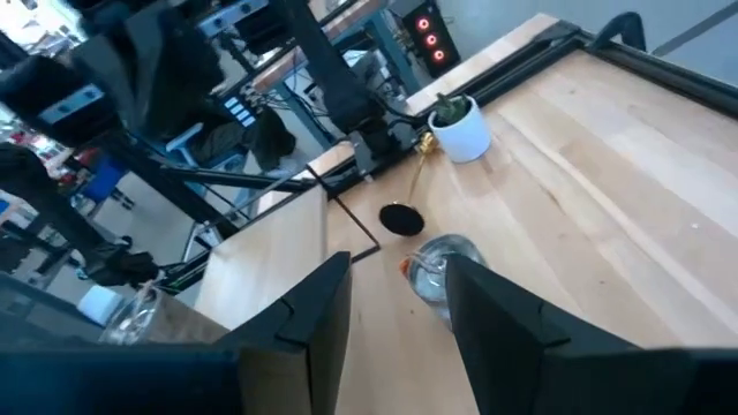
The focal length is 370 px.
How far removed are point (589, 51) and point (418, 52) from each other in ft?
7.158

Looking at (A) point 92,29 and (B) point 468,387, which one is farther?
(B) point 468,387

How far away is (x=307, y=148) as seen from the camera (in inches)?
93.14

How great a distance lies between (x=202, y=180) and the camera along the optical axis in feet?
2.216

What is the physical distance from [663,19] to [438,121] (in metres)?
1.969

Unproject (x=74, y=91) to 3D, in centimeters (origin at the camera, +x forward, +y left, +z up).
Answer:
(24.7, 19.5, 7.5)

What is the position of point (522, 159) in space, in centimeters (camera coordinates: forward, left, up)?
(52.3, -21.8, 6.3)

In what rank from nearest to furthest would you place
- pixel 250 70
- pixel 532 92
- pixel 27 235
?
pixel 532 92 < pixel 250 70 < pixel 27 235

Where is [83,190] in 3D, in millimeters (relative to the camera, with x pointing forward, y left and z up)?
(4018, 3076, 150)

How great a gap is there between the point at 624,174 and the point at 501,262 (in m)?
0.170

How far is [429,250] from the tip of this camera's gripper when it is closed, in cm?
28.8

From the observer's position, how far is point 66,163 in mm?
4070

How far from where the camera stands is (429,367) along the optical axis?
1.323 ft

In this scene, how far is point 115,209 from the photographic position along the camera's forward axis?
4279mm

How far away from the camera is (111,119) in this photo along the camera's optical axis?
10.61 inches

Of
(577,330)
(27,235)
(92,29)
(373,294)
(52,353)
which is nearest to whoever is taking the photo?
(52,353)

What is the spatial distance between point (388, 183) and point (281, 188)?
204 millimetres

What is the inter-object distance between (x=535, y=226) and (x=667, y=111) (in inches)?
8.30

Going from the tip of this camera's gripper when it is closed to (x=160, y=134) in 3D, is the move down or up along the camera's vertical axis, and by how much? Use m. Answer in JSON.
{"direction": "up", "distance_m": 0.057}

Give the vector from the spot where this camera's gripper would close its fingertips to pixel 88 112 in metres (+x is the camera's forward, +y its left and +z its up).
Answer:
(0.152, 0.207, 0.083)

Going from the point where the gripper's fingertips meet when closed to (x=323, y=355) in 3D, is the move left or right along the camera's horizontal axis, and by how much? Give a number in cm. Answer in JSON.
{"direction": "left", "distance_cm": 1.9}

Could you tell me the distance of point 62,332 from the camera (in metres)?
1.268

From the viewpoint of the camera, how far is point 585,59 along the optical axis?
58.9 centimetres

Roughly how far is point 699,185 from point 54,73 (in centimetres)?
55.3

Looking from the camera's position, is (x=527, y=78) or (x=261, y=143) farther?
(x=261, y=143)

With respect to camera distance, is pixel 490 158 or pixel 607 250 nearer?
pixel 607 250

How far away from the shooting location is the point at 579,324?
6.5 centimetres
